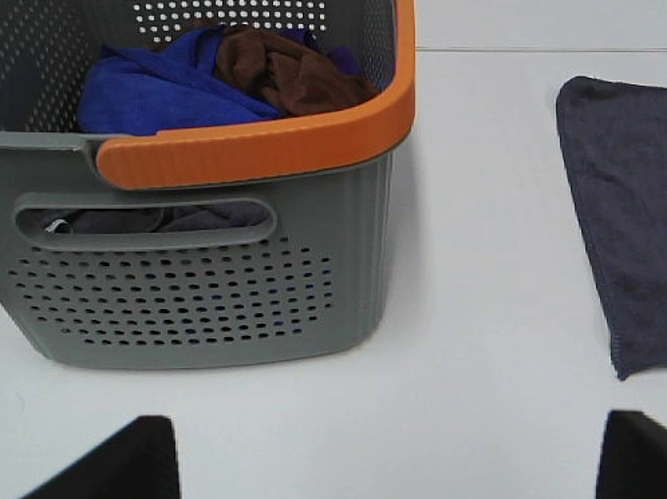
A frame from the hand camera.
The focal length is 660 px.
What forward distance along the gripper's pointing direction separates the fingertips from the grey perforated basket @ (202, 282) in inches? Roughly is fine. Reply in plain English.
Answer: Approximately 9 in.
